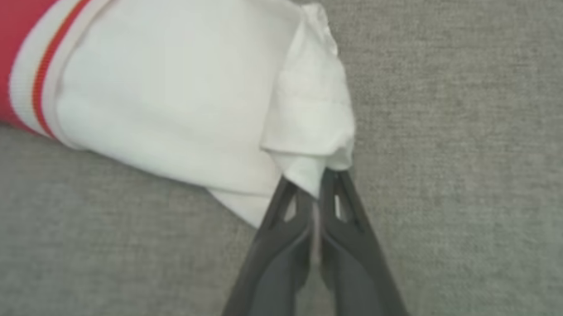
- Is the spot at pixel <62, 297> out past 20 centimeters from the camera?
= No.
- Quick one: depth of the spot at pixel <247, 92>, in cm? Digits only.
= 11.7
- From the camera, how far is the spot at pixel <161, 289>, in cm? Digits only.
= 11.1
